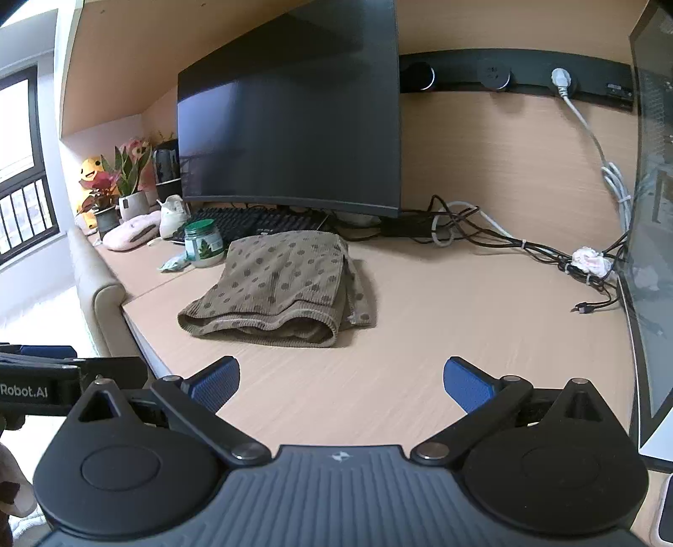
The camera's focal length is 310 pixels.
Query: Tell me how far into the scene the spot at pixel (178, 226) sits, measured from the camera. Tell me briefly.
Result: 79 cm or so.
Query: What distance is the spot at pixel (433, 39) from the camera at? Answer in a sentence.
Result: The spot at pixel (433, 39) sits about 45 cm away.
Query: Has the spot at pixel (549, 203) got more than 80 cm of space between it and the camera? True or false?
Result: False.
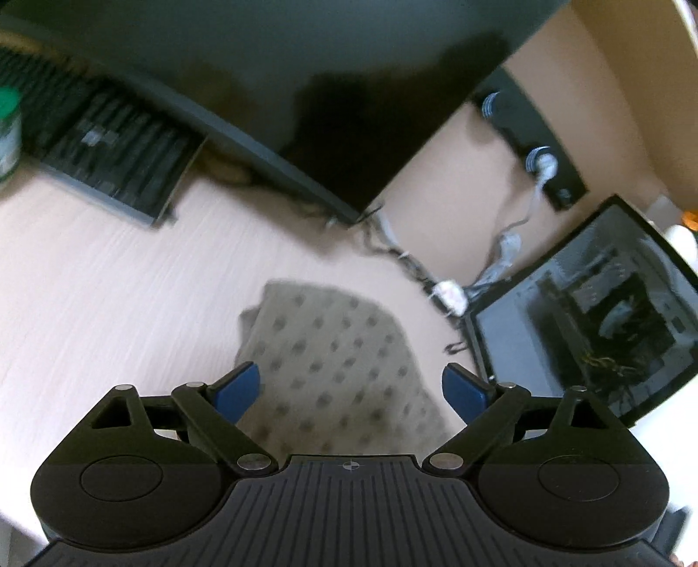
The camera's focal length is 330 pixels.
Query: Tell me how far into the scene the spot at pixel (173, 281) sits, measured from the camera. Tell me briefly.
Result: 27 cm or so.
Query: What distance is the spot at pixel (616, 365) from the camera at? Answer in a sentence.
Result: The spot at pixel (616, 365) sits about 35 cm away.
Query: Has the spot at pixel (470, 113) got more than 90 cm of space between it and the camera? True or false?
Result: False.
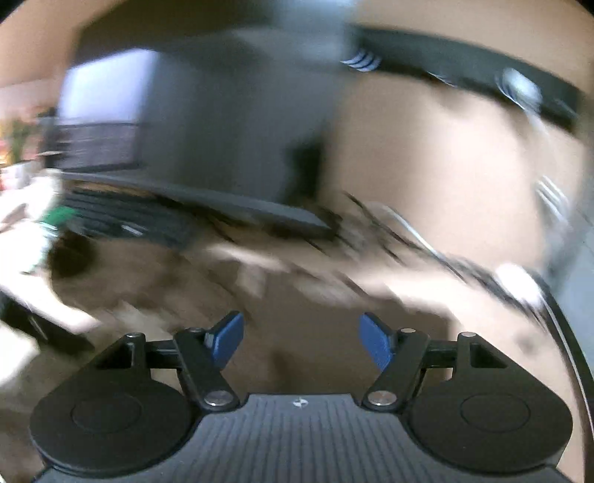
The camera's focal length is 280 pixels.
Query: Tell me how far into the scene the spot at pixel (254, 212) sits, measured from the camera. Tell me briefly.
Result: 30 cm or so.
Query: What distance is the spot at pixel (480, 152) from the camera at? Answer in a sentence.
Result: The spot at pixel (480, 152) sits about 35 cm away.
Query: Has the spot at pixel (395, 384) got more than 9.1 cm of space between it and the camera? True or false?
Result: False.
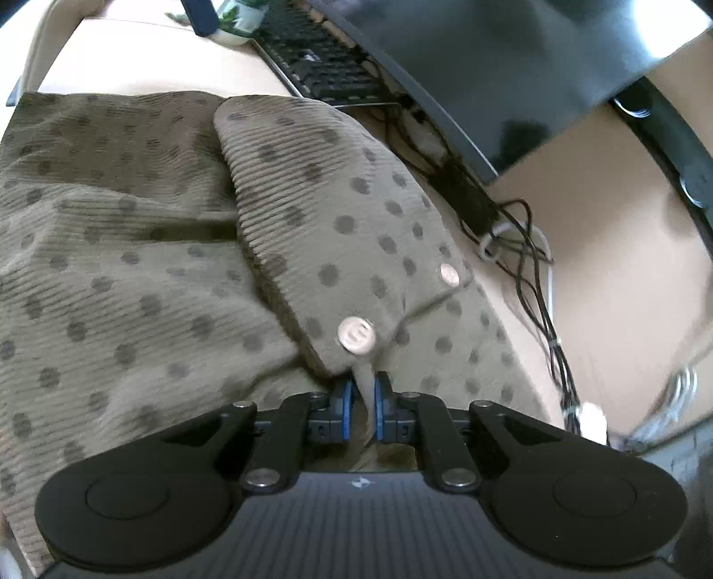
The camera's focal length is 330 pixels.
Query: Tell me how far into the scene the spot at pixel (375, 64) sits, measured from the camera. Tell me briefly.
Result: 37 cm or so.
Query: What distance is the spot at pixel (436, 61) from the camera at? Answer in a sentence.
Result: The spot at pixel (436, 61) sits about 28 cm away.
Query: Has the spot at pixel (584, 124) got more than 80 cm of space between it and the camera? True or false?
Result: False.
